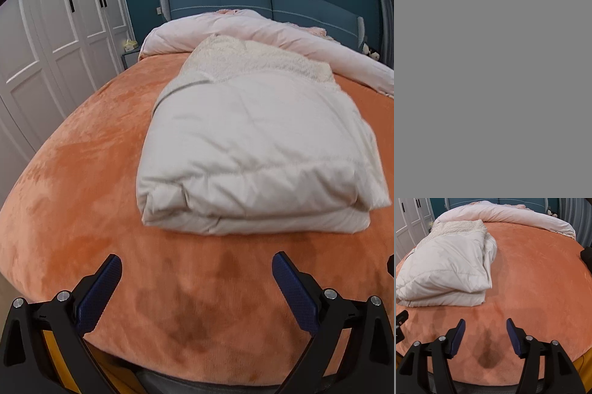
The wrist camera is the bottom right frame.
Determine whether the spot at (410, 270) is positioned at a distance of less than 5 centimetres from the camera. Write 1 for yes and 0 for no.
0
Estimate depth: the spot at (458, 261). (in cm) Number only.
14.4
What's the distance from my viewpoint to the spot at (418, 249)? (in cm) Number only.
15.4
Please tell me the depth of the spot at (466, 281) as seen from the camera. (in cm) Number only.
14.4
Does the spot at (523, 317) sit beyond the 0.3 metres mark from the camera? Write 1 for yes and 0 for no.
0
